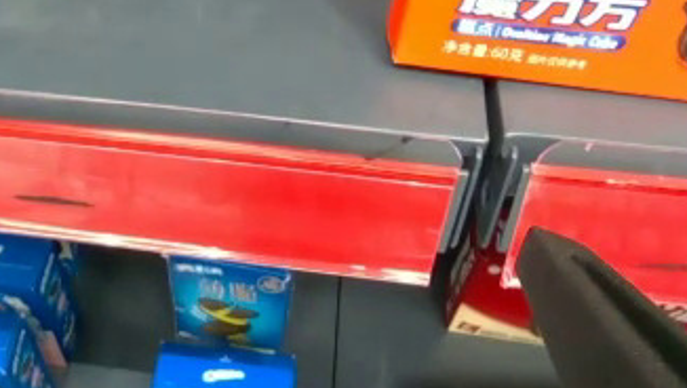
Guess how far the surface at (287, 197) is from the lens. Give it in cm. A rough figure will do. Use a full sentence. The camera depth at the surface at (287, 197) is 21 centimetres.
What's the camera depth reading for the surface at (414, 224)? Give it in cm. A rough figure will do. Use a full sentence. The surface at (414, 224) appears at a camera distance of 22 centimetres.
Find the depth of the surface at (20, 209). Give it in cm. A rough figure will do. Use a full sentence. The distance from the camera to the surface at (20, 209) is 22 centimetres.
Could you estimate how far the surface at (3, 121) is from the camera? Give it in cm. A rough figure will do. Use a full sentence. From the viewpoint of this photo, the surface at (3, 121) is 21 centimetres away.
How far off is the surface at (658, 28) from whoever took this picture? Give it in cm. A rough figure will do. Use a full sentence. The camera is separated from the surface at (658, 28) by 22 centimetres.
